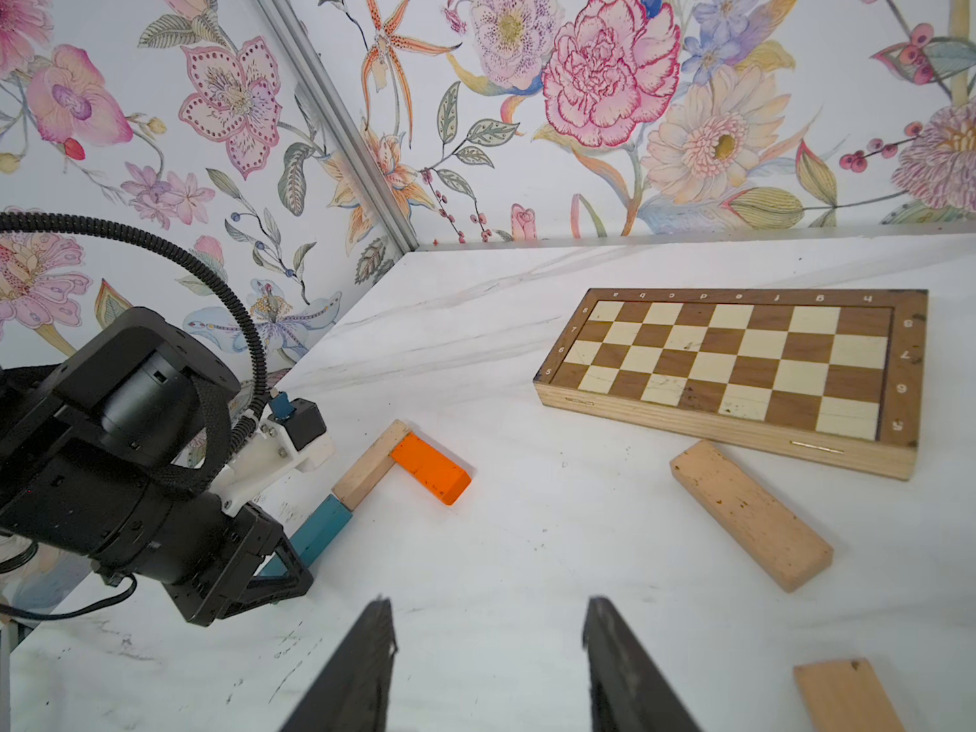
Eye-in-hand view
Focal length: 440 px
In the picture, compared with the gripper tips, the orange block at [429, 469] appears higher.
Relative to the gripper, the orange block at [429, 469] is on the left.
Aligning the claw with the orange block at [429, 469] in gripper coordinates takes 0.052m left and 0.153m down.
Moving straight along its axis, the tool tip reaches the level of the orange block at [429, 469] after 0.250m.
